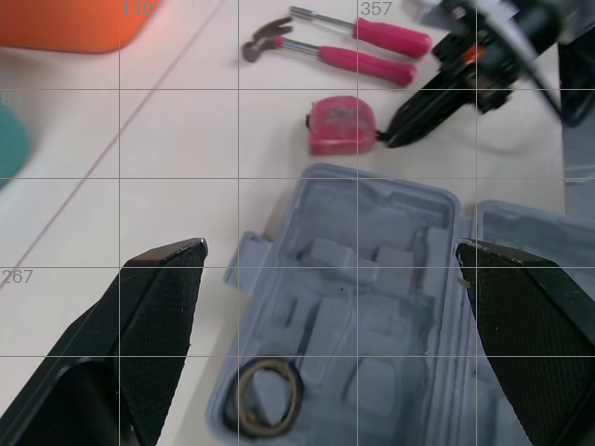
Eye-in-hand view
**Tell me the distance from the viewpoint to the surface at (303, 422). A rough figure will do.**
Maybe 21 centimeters.

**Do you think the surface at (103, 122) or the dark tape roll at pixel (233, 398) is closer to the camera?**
The dark tape roll at pixel (233, 398), by the look of it.

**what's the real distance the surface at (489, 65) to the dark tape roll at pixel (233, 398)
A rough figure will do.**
It comes to 27 centimeters.

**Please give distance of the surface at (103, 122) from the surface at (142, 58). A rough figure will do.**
My estimate is 11 centimeters.

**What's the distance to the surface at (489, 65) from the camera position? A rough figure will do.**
It's about 24 centimeters away.

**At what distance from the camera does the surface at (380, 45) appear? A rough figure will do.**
Somewhere near 39 centimeters.

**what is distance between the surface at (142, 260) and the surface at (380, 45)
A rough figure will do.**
About 39 centimeters.

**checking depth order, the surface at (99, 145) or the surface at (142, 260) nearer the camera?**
The surface at (142, 260) is closer.

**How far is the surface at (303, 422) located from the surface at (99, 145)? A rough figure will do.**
Approximately 32 centimeters.

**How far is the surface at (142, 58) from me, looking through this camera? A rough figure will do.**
It's roughly 43 centimeters from the lens.

